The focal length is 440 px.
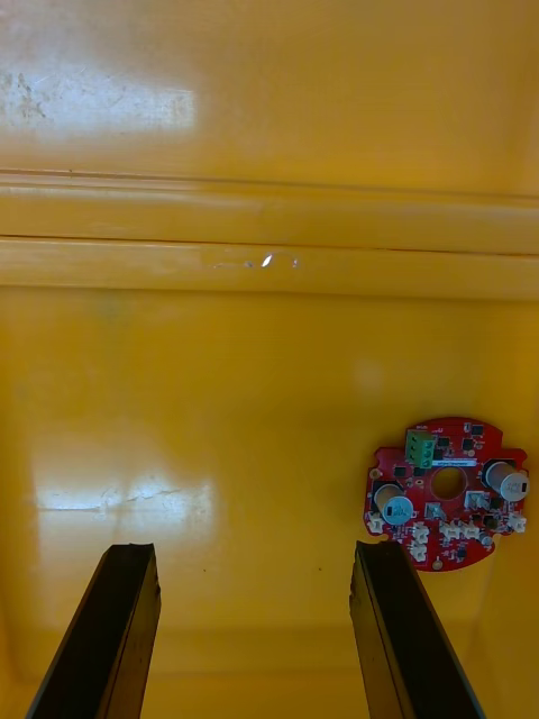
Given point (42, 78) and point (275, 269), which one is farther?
point (42, 78)

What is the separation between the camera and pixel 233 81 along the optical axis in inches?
7.06

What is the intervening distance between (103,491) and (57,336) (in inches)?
3.52

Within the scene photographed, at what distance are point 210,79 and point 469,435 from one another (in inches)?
8.41

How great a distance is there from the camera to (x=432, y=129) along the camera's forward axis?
18.9 cm

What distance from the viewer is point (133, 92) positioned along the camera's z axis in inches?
7.03

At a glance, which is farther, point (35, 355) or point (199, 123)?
point (35, 355)

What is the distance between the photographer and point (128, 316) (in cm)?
20.9

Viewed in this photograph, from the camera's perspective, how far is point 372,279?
14.4 centimetres

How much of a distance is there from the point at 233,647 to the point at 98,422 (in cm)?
17.9

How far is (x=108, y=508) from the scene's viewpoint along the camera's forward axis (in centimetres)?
24.3

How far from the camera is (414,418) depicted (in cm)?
23.5

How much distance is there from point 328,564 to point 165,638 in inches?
4.58

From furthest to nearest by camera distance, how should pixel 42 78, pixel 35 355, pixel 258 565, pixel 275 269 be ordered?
pixel 258 565
pixel 35 355
pixel 42 78
pixel 275 269

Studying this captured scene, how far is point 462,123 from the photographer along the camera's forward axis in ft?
0.620

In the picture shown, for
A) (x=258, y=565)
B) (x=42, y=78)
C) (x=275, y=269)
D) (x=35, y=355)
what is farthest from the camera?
(x=258, y=565)

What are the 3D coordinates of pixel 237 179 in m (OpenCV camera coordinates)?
(-0.009, -0.074, 0.192)

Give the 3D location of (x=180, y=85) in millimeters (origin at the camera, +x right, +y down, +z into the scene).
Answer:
(-32, -107, 179)

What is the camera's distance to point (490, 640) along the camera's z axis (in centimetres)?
27.7

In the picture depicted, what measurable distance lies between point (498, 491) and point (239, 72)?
0.770ft

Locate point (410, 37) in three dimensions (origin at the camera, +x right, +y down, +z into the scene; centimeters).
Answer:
(6.2, -12.6, 17.7)

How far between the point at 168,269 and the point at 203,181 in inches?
2.75

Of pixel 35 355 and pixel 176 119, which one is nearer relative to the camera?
pixel 176 119
